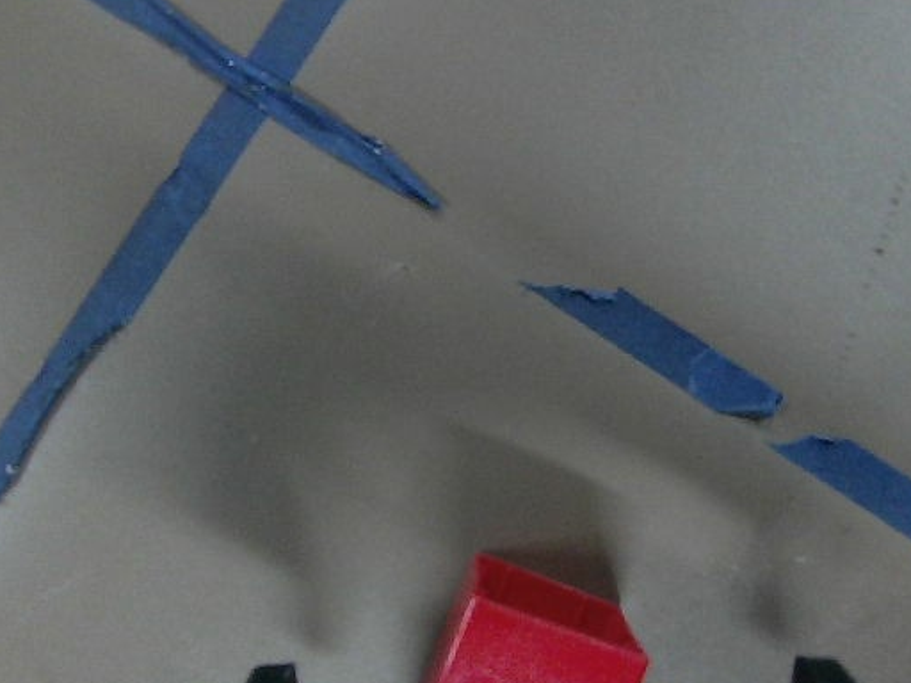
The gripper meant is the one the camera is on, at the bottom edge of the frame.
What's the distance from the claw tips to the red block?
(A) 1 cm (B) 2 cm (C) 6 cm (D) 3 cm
D
